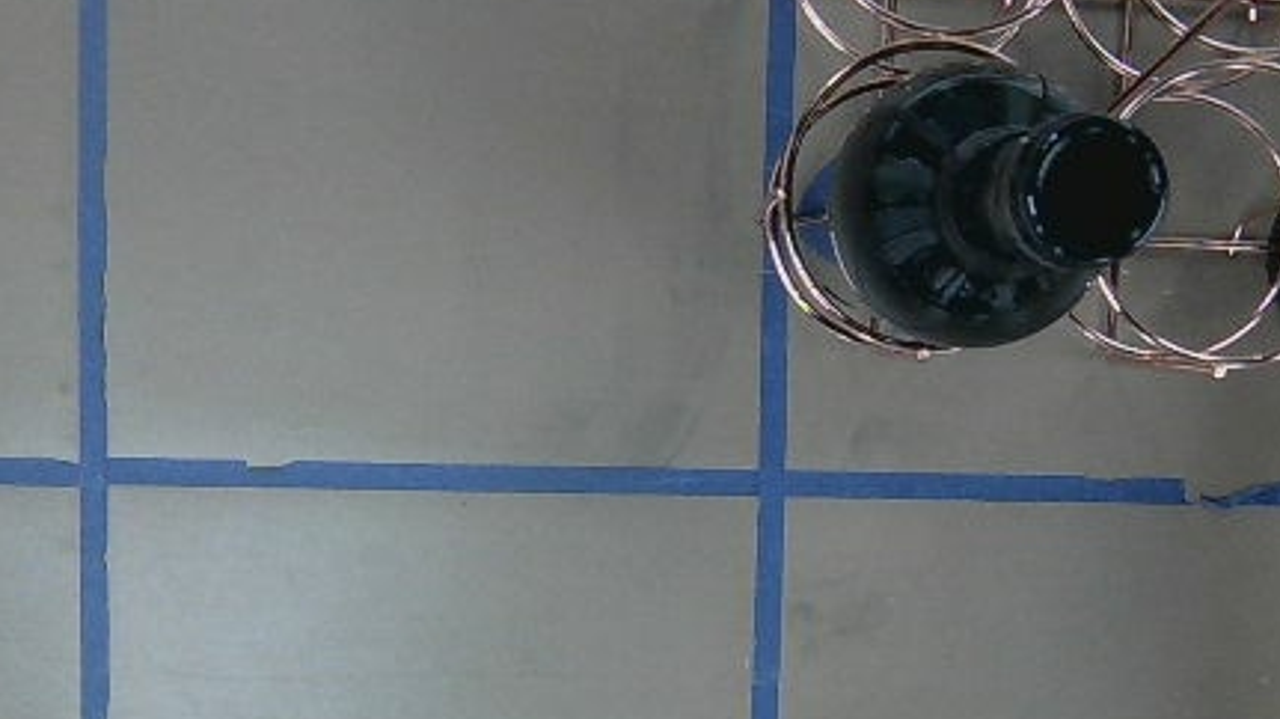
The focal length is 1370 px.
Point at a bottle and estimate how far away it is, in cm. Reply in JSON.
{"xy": [987, 200], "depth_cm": 27.1}
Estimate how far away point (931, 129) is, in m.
0.334
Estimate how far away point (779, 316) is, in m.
0.500
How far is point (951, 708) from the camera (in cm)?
51.4
